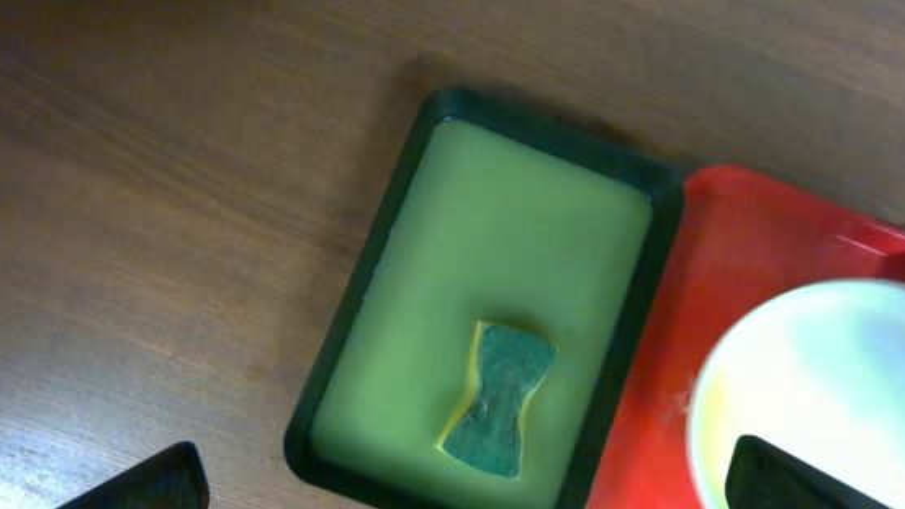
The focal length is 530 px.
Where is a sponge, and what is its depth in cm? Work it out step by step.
Position in the image: (511, 354)
Edge pixels: (476, 467), (518, 330)
Span in the image = sqrt((518 - 476)**2 + (467 - 330)**2) = 143 px
Physical span ~ 9.5 cm
Distance from the camera = focal length * physical span / span in the image = 530 * 9.5 / 143 = 35.2 cm
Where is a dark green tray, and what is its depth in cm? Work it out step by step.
Position in the image: (544, 133)
Edge pixels: (353, 271), (626, 373)
Span in the image = sqrt((626 - 353)**2 + (373 - 271)**2) = 291 px
Physical span ~ 19.1 cm
Distance from the camera = focal length * physical span / span in the image = 530 * 19.1 / 291 = 34.8 cm
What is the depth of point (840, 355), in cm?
32.2
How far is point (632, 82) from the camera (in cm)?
40.7
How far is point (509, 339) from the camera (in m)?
0.360
